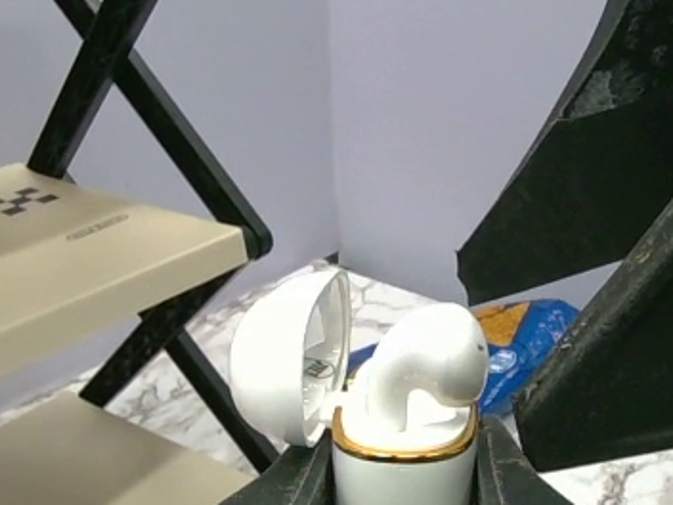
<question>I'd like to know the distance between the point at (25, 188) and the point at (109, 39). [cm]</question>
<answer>14.3 cm.</answer>
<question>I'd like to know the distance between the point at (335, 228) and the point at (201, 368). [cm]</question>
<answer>46.9 cm.</answer>
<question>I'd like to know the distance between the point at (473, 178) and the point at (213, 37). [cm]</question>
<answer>31.2 cm.</answer>
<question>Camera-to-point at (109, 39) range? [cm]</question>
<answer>49.5 cm.</answer>
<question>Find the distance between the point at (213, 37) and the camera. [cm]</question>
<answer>81.8 cm.</answer>
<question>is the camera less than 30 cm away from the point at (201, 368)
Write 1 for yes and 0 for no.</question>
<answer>0</answer>
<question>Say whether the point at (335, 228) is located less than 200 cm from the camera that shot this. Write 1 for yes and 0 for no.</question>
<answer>1</answer>
